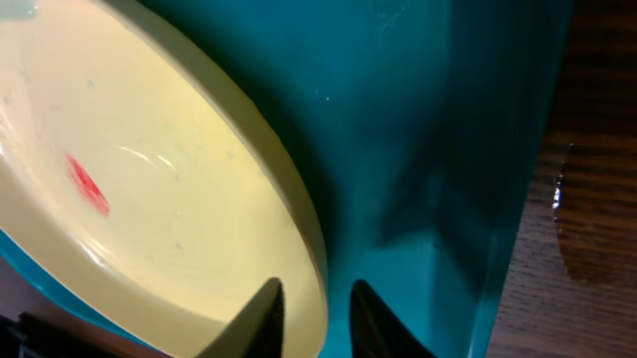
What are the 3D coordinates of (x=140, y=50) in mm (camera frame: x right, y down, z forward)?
(-49, -36, 90)

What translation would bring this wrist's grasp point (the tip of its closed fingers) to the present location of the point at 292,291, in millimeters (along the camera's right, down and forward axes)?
(-9, 9, 28)

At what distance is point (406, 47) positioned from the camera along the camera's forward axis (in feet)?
0.228

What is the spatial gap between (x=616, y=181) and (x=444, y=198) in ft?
0.116

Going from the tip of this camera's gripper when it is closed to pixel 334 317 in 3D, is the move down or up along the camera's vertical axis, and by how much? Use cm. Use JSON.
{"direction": "down", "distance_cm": 2.4}

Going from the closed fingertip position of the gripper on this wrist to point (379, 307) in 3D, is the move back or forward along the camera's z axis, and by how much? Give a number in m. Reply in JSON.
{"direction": "back", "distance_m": 0.022}

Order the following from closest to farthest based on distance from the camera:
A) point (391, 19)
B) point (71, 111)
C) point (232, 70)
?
point (391, 19)
point (232, 70)
point (71, 111)

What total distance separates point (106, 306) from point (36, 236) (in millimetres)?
53

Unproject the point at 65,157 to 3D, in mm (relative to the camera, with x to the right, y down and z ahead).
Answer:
(-109, -9, 139)

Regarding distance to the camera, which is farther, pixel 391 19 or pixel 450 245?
pixel 450 245

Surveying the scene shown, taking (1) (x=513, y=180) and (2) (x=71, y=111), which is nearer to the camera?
(1) (x=513, y=180)

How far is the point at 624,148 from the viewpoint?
66mm

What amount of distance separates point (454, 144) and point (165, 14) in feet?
0.270

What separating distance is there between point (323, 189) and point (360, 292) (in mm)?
32

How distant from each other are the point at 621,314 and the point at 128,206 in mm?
174

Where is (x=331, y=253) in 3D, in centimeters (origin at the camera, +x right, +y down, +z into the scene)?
(0.6, 2.7, 11.4)

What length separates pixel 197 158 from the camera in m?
0.106

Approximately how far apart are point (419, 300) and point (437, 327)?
1.3 centimetres

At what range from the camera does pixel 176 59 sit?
82 mm

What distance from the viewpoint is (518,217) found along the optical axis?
0.269 feet

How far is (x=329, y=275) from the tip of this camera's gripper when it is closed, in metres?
0.027

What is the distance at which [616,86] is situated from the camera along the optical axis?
6.1 centimetres

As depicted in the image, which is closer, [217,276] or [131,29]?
[131,29]

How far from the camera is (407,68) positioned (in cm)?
7.2

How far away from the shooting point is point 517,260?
0.292 ft

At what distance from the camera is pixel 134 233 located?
0.500 feet

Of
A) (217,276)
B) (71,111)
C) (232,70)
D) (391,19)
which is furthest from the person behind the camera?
(217,276)
